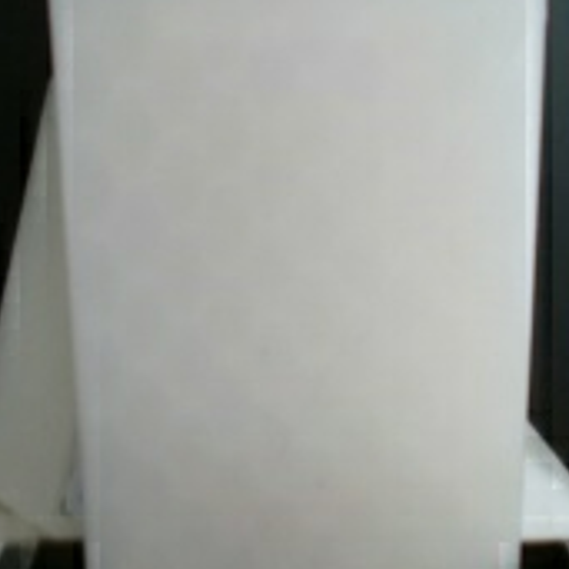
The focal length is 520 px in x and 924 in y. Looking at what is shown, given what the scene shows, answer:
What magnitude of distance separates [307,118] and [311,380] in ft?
0.059

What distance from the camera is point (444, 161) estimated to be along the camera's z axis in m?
0.062

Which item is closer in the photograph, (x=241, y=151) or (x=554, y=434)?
(x=241, y=151)

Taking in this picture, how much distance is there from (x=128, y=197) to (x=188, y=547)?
26mm

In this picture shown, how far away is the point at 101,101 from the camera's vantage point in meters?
0.059

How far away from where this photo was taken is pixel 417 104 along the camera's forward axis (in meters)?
0.061

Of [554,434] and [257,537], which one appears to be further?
[554,434]

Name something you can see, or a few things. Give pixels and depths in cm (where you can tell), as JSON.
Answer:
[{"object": "thinner white panel", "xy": [21, 364]}, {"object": "broad white cabinet panel", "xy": [287, 297], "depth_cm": 6.3}]

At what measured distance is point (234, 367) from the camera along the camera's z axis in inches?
2.52

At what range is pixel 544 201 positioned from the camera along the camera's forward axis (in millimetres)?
255

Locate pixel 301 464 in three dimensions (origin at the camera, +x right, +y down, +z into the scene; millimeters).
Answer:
(2, 13, 66)

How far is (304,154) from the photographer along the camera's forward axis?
61mm

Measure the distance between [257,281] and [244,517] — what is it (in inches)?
0.68

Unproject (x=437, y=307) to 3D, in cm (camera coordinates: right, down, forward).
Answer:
(1.9, 0.2, 6.5)

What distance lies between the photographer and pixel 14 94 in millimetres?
214

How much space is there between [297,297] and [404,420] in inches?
0.63

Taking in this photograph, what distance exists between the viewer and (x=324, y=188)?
62mm
